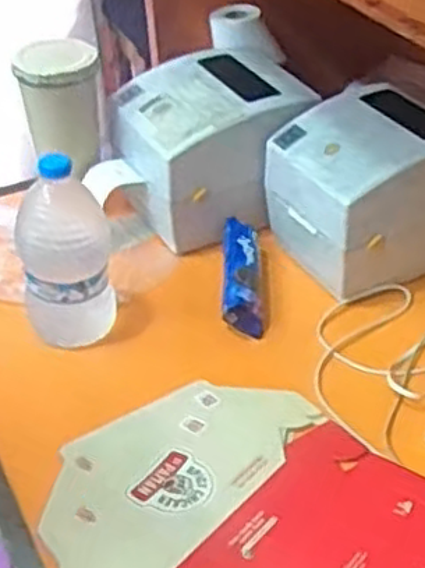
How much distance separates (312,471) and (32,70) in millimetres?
566

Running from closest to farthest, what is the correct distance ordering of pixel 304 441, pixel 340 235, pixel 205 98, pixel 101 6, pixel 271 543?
pixel 271 543, pixel 304 441, pixel 340 235, pixel 205 98, pixel 101 6

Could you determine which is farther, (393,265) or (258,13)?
(258,13)

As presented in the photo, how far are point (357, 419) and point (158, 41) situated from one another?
0.599 meters

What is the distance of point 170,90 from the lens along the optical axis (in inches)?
40.01

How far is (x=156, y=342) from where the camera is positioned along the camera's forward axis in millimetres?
918

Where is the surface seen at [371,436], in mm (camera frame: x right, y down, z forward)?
(152, 145, 772)

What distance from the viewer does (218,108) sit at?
975mm

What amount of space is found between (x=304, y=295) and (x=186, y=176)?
0.628ft

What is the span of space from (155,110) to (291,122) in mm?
160

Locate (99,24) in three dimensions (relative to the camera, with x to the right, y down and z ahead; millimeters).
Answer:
(-356, -824, 2779)

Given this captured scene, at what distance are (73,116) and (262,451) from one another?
473 millimetres

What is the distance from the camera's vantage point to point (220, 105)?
38.49 inches

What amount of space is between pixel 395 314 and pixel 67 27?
6.946 ft

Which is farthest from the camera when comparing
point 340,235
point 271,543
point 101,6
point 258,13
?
point 101,6

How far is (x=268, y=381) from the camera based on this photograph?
85.6 cm

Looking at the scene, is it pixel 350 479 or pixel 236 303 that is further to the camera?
pixel 236 303

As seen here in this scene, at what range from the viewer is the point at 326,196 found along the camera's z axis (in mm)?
894

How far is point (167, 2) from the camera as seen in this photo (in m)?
1.109

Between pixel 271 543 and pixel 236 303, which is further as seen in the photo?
pixel 236 303

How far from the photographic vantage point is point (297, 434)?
2.537ft

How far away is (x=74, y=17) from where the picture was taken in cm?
273.6

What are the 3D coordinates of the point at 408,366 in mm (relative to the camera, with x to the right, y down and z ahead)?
(205, 85, 845)
